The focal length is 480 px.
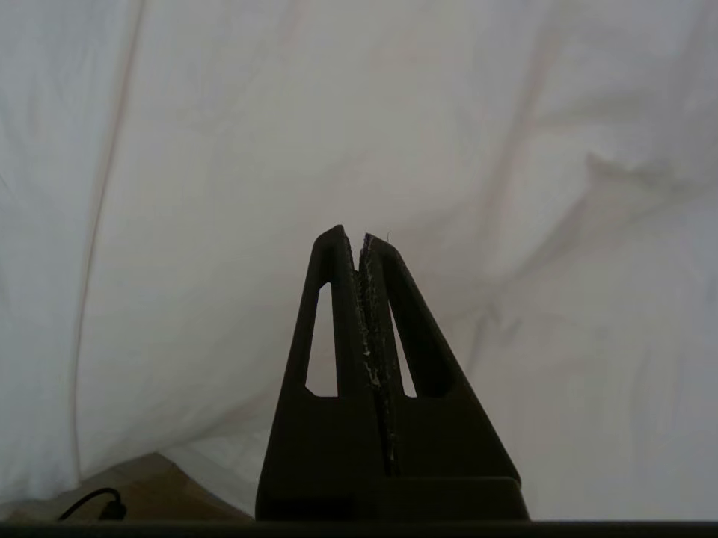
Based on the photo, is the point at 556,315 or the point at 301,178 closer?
the point at 301,178

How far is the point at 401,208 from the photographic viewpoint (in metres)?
0.234

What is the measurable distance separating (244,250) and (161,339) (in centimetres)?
6.1

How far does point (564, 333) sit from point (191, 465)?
11.09 inches

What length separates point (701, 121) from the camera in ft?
0.997

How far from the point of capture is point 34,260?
222 millimetres

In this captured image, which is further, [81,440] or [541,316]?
[541,316]

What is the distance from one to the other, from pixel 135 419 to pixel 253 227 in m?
0.120

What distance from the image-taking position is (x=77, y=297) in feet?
0.735

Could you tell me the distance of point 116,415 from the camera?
0.241 meters

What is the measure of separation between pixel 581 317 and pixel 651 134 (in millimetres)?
125

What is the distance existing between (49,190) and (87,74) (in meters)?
0.062

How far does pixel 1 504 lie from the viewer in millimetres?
263

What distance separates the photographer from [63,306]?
0.736 feet

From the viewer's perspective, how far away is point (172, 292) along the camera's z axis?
22.8cm

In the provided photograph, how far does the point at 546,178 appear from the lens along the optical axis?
0.258 meters

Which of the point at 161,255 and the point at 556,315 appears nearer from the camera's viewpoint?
the point at 161,255

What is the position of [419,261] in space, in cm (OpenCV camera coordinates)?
(2.9, -0.3, 24.1)

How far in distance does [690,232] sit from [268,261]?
34.6 centimetres

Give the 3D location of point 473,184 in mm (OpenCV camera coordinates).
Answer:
(55, -41, 243)

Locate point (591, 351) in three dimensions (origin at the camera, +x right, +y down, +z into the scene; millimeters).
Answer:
(153, 55, 332)
